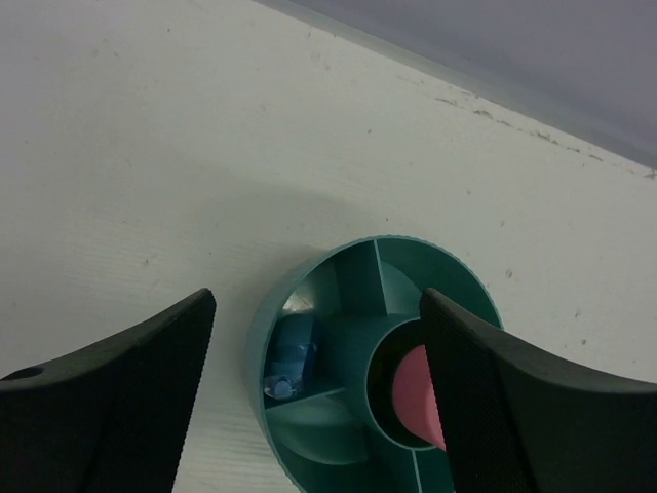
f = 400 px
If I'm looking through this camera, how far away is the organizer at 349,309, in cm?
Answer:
27.2 centimetres.
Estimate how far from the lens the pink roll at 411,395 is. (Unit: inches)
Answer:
6.5 inches.
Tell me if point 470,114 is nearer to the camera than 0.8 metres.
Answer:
Yes.
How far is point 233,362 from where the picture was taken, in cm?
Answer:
27.6 centimetres.
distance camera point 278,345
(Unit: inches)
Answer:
8.3 inches.
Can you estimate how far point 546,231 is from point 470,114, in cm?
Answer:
13.5 centimetres.
